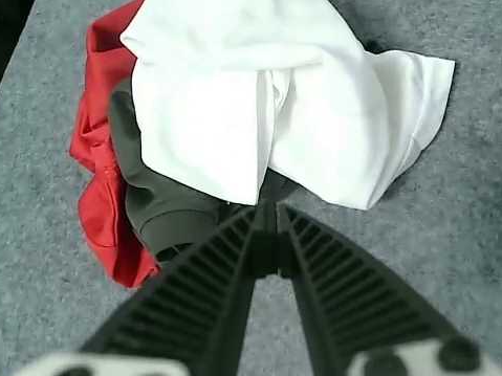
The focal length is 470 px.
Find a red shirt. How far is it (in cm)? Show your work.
Position in the image: (119, 250)
Edges: (103, 16), (117, 280)
Size in pixels = √((117 - 103)² + (280 - 16)²) = 264 px
Real size ≈ 18.1 cm
Distance from the camera = focal length · real size / size in pixels = 470 · 18.1 / 264 = 32.2 cm
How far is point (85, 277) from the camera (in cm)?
35.6
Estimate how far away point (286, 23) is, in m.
0.275
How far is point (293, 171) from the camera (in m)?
0.279
